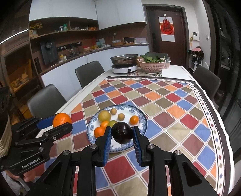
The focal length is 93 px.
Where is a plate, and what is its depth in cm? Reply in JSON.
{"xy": [141, 120], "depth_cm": 32.1}
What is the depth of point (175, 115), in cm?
32.7
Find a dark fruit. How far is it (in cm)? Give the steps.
Location: (122, 133)
Edge pixels: (113, 124), (129, 140)
Span in the image = √((129 − 113)² + (140 − 124)²) = 23 px
Physical span ≈ 2.9 cm
Depth = focal length × physical span / span in the image = 93 × 2.9 / 23 = 11.7 cm
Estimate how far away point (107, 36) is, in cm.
181.6
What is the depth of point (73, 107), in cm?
47.7
